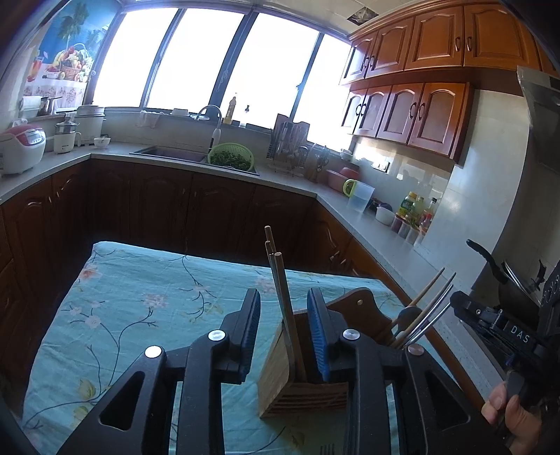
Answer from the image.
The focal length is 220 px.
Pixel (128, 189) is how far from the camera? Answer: 96.6 centimetres
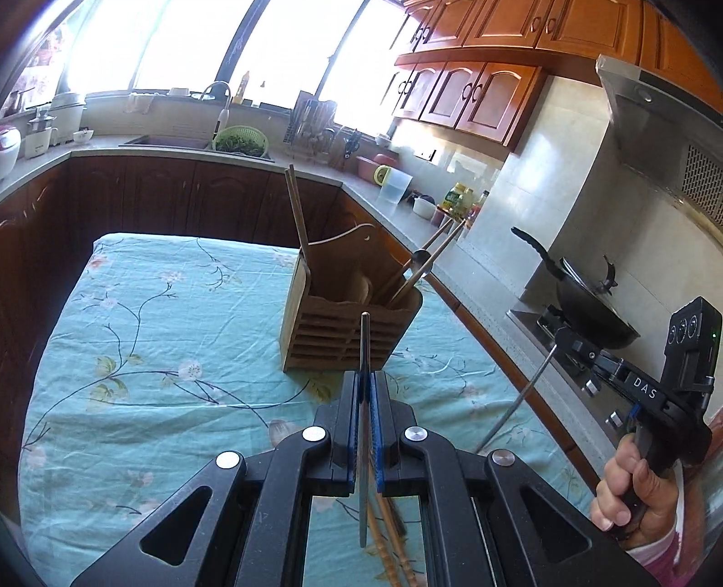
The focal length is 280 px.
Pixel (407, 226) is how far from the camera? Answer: 100.5 centimetres
